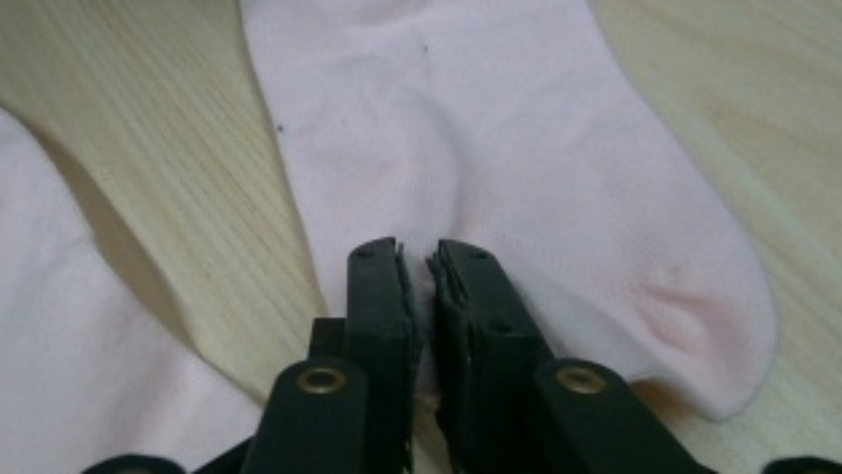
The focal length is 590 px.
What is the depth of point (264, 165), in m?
0.134
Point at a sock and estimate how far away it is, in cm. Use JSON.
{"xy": [472, 130], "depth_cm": 11.4}
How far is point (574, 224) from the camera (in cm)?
10.0
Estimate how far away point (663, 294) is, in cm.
9.2
